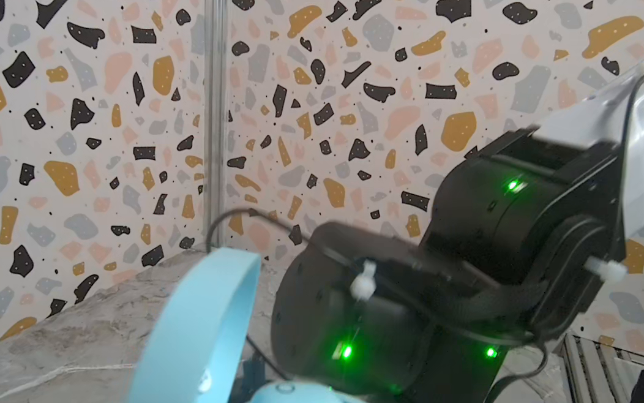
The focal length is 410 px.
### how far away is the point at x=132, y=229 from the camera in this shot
The camera is 74.0 centimetres from the point at x=132, y=229.

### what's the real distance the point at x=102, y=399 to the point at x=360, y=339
Close to 42.3 centimetres.

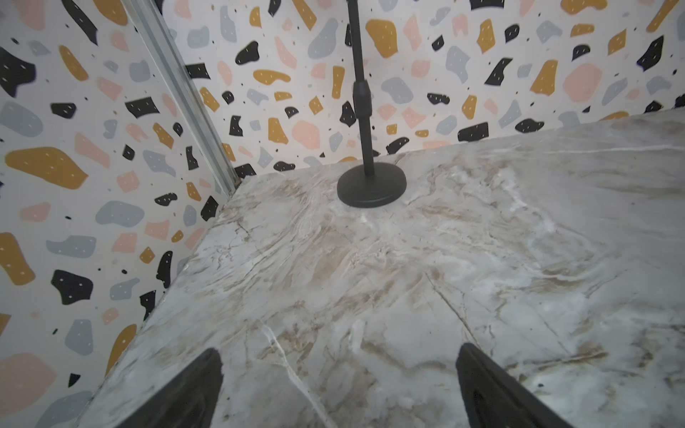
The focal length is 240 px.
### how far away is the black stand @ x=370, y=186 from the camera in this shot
The camera is 37.7 centimetres from the black stand @ x=370, y=186.

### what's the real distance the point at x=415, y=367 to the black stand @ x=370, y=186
Close to 24.7 centimetres.

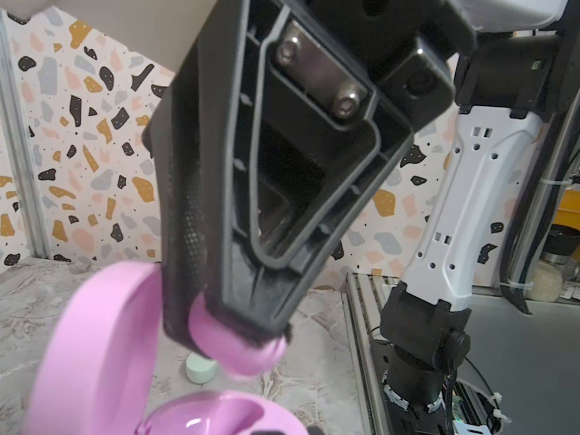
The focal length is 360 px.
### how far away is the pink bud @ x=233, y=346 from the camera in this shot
The camera is 7.2 centimetres from the pink bud @ x=233, y=346.

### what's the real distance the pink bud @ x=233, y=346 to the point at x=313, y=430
Close to 2.8 centimetres.

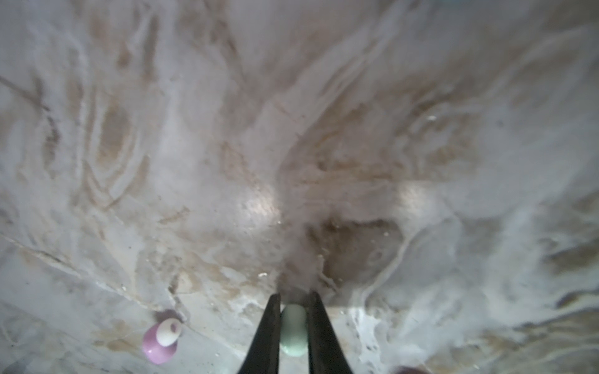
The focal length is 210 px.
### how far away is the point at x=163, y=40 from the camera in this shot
The camera is 6.2 centimetres from the point at x=163, y=40.

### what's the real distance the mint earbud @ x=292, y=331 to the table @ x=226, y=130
Close to 7.8 centimetres.

